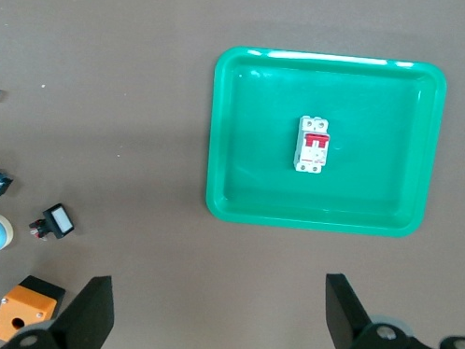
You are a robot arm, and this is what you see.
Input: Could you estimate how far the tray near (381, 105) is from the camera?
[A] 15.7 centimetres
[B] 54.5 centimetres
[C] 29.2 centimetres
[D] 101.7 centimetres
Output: B
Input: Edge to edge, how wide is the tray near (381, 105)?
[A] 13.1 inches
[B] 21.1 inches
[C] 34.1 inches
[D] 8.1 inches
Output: A
